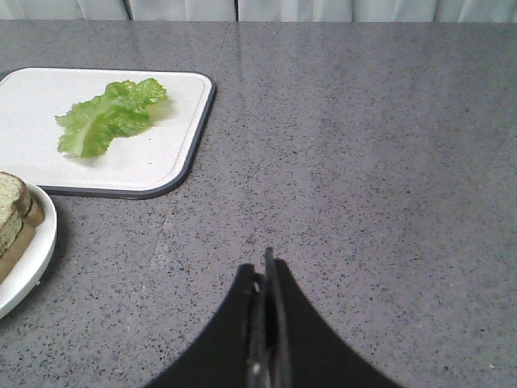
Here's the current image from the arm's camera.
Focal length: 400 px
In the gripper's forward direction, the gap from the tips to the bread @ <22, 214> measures 0.220 m.
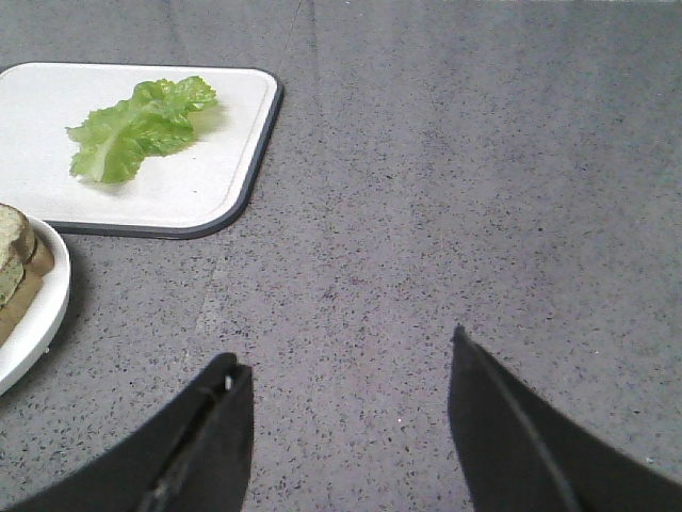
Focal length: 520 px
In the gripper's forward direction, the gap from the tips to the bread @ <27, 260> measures 0.221 m.
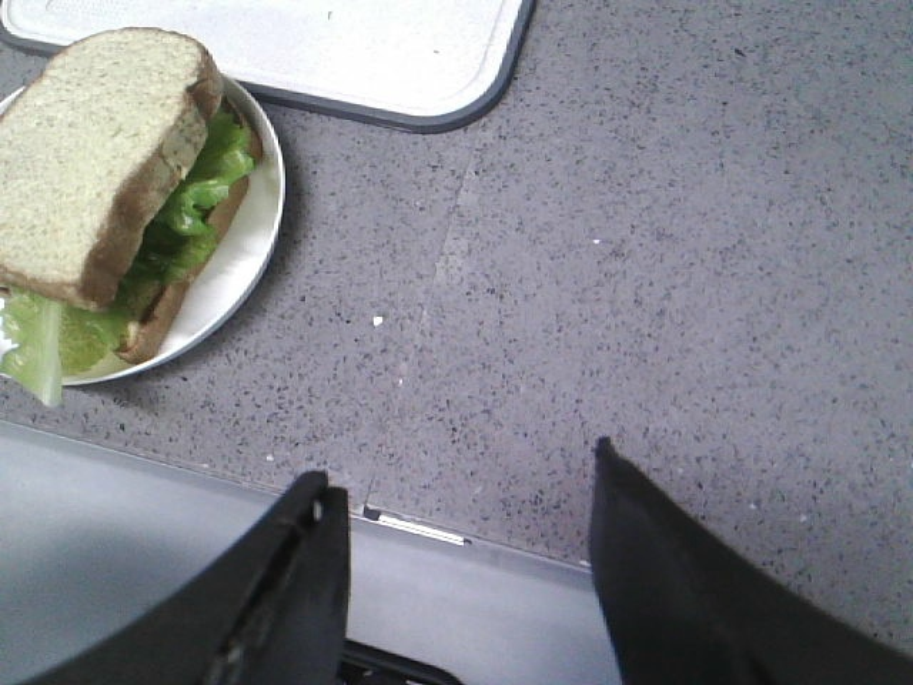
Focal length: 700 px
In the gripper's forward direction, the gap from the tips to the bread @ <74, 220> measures 0.182 m.
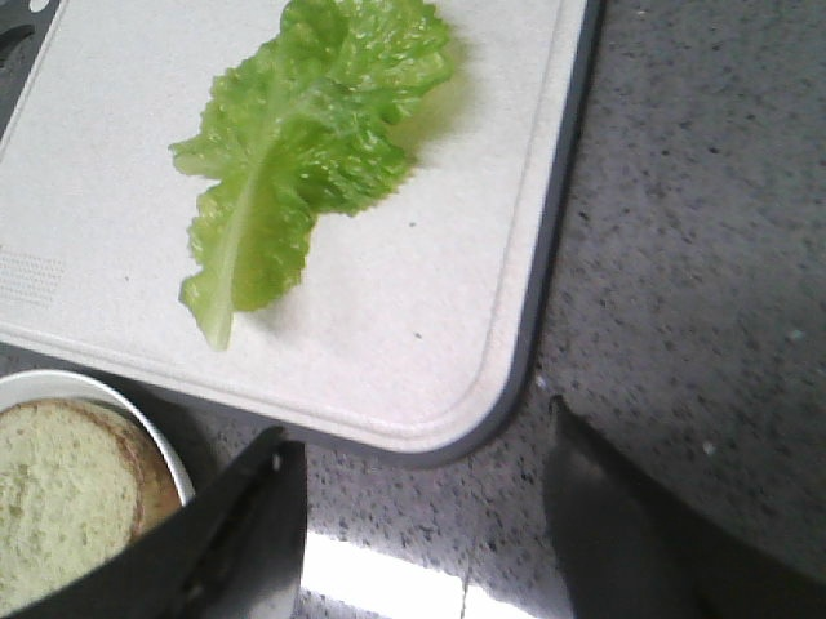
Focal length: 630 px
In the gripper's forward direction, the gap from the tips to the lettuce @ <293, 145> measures 0.170 m.
